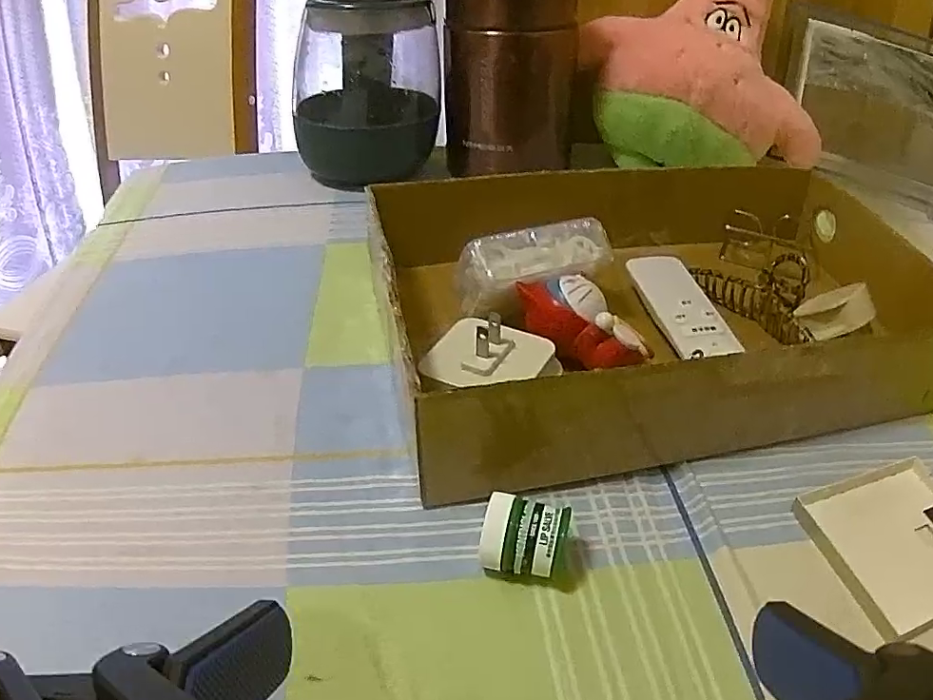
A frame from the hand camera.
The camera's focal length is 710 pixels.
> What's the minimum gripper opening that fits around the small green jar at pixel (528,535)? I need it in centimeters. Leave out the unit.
3.1
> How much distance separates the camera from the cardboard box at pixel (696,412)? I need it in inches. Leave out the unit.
12.2
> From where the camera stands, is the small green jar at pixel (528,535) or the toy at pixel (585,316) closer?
small green jar
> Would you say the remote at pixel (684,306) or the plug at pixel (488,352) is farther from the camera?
remote
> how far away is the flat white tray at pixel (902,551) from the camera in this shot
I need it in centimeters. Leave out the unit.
29.8
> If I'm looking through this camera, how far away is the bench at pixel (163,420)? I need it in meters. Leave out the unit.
0.336
